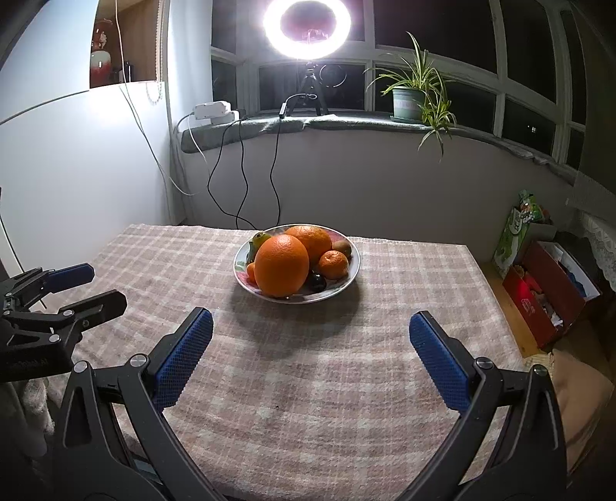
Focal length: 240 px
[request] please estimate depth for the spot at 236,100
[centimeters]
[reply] About 116.9 cm from the camera.
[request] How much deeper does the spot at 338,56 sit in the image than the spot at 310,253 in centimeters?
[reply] 69.9 cm farther.
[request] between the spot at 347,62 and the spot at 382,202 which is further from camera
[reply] the spot at 347,62
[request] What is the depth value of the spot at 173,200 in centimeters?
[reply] Estimated at 73.1 cm.
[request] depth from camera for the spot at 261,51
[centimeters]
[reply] Approximately 103.9 cm.
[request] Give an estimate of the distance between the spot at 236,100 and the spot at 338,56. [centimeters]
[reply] ~64.5 cm
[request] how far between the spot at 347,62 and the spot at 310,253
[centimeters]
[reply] The distance is about 127.8 cm.
